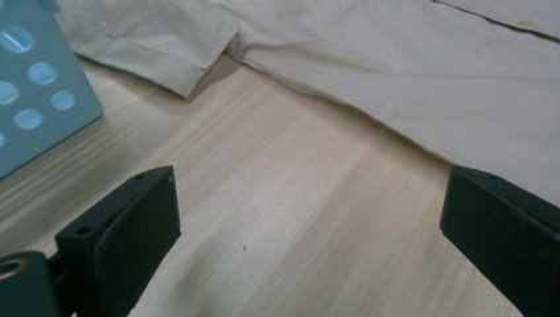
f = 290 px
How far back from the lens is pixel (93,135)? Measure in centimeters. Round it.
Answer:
That's 14 cm.
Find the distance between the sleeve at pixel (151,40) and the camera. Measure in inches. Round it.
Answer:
About 7 in.
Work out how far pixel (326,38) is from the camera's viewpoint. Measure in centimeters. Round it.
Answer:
It's 20 cm away.
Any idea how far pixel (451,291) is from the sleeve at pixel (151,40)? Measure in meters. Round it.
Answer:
I'd say 0.20 m.
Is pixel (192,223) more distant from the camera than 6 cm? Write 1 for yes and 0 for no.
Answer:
1
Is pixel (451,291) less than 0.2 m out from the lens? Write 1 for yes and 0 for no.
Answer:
1
